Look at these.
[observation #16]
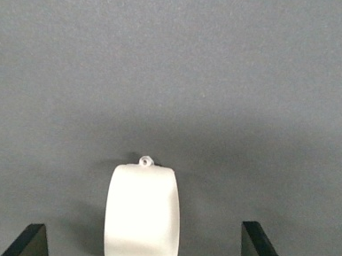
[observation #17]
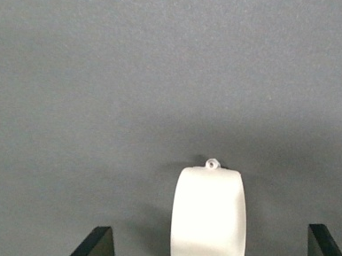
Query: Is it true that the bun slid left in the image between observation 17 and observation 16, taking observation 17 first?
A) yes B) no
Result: A) yes
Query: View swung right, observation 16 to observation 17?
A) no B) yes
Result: A) no
